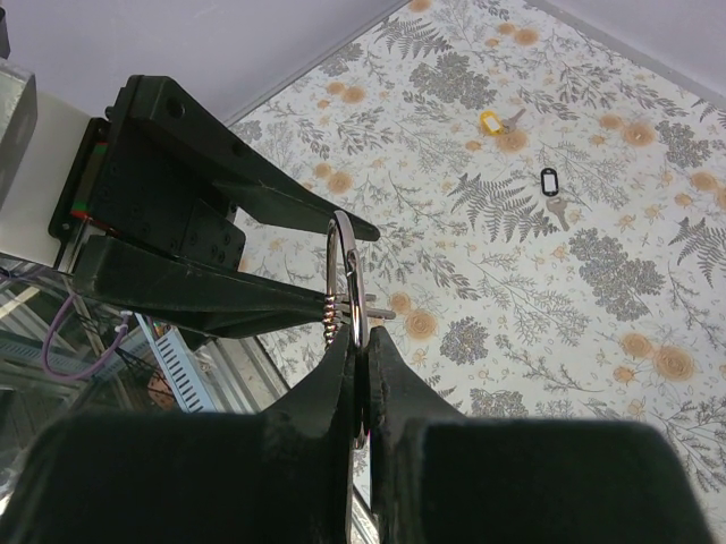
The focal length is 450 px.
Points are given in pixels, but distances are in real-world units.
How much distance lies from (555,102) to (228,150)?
2.071 ft

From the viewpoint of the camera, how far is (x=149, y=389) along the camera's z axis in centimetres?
69.2

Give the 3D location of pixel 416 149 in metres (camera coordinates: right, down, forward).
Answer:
(0.077, -0.198, 0.687)

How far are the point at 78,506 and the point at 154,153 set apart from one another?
0.174 metres

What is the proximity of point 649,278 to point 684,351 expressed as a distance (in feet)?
0.309

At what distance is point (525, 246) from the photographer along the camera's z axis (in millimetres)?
587

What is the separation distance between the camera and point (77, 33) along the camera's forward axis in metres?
0.621

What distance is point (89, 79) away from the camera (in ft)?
2.194

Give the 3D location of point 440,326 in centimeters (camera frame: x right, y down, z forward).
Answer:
(9.4, 6.3, 56.5)

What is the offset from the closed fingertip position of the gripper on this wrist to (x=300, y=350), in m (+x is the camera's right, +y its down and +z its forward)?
(-0.088, 0.079, 0.440)

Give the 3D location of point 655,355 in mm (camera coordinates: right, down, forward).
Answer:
(329, 90, 502)

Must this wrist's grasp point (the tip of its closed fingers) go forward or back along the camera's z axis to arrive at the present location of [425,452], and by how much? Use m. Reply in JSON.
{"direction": "back", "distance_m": 0.116}

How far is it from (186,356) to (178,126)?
1.679 feet

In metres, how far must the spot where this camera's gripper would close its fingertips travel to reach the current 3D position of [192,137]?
0.104

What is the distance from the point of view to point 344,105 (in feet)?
2.473

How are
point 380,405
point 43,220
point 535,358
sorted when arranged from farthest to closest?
point 535,358
point 43,220
point 380,405

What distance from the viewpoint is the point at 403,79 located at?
0.752 meters

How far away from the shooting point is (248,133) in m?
0.773

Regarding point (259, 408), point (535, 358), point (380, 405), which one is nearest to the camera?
point (380, 405)

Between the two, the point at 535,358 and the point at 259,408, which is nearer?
the point at 535,358

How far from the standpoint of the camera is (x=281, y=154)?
736mm

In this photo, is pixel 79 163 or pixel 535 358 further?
pixel 535 358

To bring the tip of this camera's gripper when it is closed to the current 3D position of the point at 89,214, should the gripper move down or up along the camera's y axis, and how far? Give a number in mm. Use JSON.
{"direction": "up", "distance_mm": 41}

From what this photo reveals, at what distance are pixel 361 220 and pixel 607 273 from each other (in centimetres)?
44.8

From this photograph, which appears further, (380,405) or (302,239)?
(302,239)

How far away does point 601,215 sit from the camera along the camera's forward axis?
583 mm

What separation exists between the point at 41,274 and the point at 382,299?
61.5 centimetres
